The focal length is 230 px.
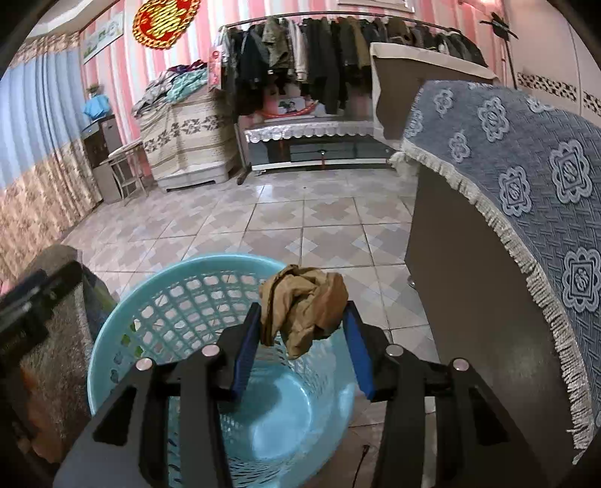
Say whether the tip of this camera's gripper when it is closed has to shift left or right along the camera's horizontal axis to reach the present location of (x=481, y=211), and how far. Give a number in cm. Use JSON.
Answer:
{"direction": "right", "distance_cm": 31.9}

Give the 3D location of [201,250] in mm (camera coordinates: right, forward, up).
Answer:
(-506, 1100, -20)

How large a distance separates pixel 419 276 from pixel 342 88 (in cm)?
135.0

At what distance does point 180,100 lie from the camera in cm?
131.8

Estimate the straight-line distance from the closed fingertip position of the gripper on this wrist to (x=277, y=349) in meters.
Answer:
0.23

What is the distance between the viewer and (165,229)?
51.98 inches

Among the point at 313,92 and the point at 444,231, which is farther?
the point at 313,92

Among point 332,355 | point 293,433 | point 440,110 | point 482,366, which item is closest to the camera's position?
point 332,355

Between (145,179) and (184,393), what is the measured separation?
2752mm

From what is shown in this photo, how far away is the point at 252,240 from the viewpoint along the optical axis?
1.12m

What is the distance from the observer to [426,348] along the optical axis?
0.59 meters

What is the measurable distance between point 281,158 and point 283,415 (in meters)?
1.76

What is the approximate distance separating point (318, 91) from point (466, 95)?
4.353 ft

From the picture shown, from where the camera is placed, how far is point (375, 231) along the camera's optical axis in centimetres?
109.3

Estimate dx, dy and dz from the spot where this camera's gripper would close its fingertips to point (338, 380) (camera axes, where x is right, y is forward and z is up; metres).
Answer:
(0.024, 0.010, -0.056)

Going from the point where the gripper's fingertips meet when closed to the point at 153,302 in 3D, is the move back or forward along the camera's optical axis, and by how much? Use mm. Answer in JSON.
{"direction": "forward", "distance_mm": 94}

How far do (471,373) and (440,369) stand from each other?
0.01 meters

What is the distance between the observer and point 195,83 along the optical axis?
125.6 cm

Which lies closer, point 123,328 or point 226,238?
point 123,328

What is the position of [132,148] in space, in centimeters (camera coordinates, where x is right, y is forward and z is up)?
(-169.3, 169.2, 98.3)

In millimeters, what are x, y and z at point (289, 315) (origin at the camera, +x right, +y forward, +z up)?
(-6, 105, -32)

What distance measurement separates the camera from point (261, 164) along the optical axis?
1.79m

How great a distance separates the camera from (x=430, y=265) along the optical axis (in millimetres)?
598

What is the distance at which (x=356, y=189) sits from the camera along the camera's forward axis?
1.46 metres

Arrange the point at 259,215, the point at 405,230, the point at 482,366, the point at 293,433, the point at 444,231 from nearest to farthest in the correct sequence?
1. the point at 293,433
2. the point at 482,366
3. the point at 444,231
4. the point at 405,230
5. the point at 259,215

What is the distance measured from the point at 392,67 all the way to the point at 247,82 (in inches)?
38.73

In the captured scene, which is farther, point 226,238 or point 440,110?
point 226,238
